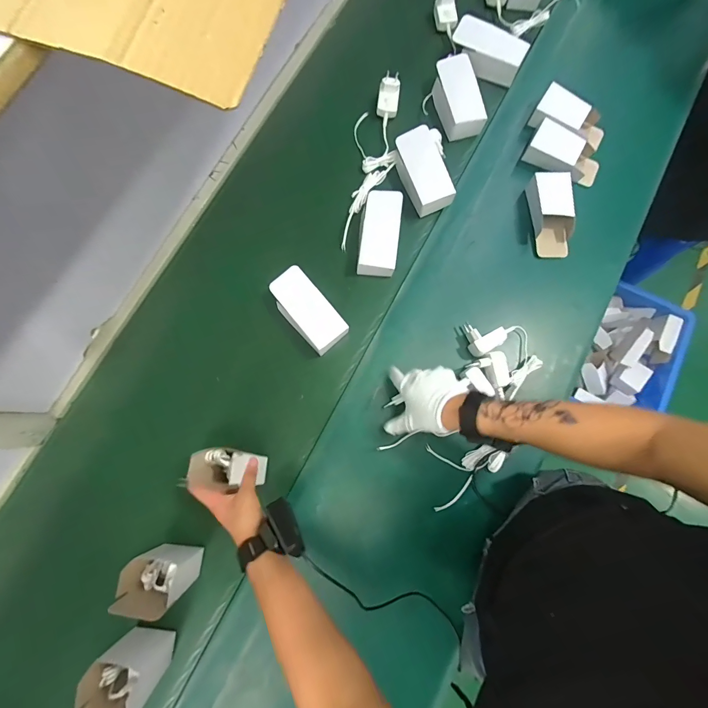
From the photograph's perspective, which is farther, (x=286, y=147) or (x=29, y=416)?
(x=286, y=147)

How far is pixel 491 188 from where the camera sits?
683 millimetres

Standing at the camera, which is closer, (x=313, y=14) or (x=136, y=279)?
(x=136, y=279)

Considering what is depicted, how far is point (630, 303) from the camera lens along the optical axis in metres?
1.06

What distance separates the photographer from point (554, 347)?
0.63m

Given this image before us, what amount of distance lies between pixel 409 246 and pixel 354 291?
0.13 metres

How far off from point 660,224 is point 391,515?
1140 millimetres

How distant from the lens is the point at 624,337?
1.07 m

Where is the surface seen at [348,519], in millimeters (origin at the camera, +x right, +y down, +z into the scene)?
(-9, 265, 558)

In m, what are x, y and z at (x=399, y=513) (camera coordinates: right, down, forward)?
(0.073, 0.258, 0.564)

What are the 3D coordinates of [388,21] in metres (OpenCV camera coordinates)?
(0.073, -0.712, 0.747)

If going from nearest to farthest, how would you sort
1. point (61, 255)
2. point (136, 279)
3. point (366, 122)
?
point (61, 255) → point (136, 279) → point (366, 122)

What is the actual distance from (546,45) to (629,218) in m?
0.43

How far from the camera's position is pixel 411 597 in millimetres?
523

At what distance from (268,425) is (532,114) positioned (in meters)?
0.78

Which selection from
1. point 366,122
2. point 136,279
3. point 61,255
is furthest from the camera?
point 366,122

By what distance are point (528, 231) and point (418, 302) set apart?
0.847 ft

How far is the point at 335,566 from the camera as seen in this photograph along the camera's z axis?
1.740 feet

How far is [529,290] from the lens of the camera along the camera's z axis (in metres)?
0.65

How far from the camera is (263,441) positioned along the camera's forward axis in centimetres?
58.5

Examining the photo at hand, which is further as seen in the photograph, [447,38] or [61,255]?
[447,38]

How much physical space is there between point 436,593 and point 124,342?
0.69 metres

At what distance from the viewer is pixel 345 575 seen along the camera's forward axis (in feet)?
1.74
